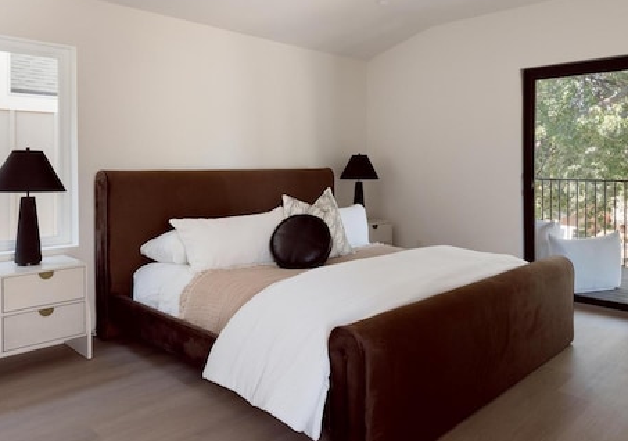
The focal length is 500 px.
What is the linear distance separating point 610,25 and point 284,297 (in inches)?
128

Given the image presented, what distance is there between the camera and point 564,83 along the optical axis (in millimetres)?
4013

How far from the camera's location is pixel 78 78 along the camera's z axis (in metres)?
3.48

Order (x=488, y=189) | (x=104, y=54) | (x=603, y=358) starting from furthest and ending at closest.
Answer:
(x=488, y=189) > (x=104, y=54) > (x=603, y=358)

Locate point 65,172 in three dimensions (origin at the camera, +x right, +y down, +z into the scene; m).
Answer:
(-1.66, -0.33, 3.58)

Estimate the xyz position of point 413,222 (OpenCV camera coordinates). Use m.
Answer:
(1.03, 0.02, 5.11)

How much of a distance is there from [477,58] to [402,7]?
88 cm

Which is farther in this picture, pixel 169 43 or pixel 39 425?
pixel 169 43

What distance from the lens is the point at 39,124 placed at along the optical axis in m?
3.50

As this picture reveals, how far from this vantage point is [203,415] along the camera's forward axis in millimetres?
2530

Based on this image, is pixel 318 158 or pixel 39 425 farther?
pixel 318 158

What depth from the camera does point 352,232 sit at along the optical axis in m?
4.02

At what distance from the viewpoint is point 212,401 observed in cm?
267

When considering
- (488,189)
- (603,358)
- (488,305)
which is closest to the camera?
(488,305)

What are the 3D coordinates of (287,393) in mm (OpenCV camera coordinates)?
(-102, 713, 2173)

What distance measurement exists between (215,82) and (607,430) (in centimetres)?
355

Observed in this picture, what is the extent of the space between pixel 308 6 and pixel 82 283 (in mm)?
2567

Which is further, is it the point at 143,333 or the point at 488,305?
the point at 143,333

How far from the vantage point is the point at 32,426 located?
251cm

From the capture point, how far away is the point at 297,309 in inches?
91.9

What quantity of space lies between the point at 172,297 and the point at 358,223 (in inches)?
61.6

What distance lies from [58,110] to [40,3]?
68 centimetres

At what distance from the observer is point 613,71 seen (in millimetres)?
3718
